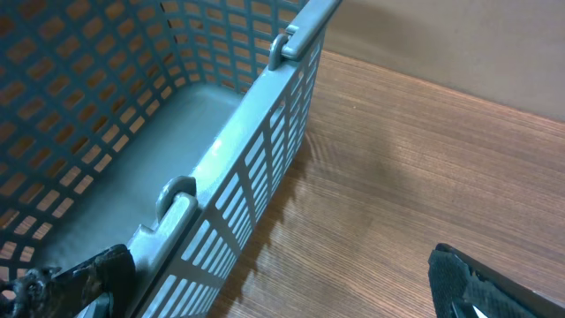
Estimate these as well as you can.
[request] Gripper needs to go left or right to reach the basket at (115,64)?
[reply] left
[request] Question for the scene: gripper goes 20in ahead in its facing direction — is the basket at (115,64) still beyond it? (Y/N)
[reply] N
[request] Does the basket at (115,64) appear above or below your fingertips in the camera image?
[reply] above
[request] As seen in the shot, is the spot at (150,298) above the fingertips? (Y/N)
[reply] N
